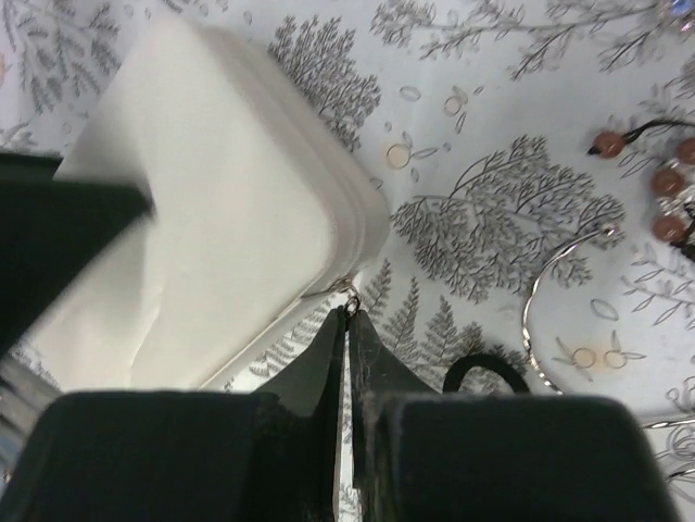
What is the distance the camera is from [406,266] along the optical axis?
16.4 centimetres

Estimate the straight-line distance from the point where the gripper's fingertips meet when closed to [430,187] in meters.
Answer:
0.056

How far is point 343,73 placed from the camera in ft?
0.537

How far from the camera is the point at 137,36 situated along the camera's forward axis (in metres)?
0.204

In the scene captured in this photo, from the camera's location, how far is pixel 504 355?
6.03 inches

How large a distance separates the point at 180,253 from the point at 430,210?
89mm

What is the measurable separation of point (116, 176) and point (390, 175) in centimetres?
9.9

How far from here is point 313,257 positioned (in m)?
0.122

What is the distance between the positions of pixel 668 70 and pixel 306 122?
0.112 meters

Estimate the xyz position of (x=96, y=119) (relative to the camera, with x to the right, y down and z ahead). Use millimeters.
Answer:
(-92, -53, 151)

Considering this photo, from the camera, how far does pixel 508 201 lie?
145 millimetres

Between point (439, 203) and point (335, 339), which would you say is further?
point (439, 203)

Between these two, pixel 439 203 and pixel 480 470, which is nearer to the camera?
pixel 480 470

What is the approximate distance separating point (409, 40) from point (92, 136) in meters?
0.120

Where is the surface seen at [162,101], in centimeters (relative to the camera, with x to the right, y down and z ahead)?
(-6.2, -5.4, 13.8)

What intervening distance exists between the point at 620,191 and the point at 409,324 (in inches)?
3.31

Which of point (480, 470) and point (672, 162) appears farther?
point (672, 162)

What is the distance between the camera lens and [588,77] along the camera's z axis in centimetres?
13.1

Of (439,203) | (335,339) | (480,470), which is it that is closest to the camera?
(480,470)

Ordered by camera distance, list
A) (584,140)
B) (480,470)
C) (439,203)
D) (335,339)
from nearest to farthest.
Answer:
(480,470) → (335,339) → (584,140) → (439,203)

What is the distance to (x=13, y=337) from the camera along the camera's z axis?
0.120 m

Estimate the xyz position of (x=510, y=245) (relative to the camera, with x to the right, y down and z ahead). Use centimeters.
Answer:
(5.5, -0.7, 14.7)

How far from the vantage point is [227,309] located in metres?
0.137

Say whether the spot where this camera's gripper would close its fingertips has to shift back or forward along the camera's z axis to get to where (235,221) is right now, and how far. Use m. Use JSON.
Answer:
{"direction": "back", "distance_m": 0.018}

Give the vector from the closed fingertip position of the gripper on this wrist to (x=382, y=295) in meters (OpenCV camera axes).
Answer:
(0.013, -0.007, 0.020)

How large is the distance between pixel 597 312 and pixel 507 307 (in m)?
0.028

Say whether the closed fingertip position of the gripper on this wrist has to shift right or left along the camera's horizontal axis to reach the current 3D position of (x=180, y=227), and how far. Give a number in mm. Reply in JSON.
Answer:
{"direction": "left", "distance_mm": 56}
